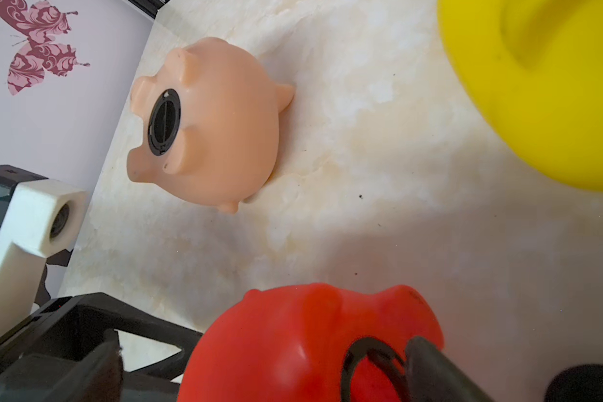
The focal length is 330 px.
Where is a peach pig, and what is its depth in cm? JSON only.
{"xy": [211, 126], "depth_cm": 20.5}
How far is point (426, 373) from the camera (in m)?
0.09
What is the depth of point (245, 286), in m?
0.25
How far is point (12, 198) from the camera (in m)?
0.15
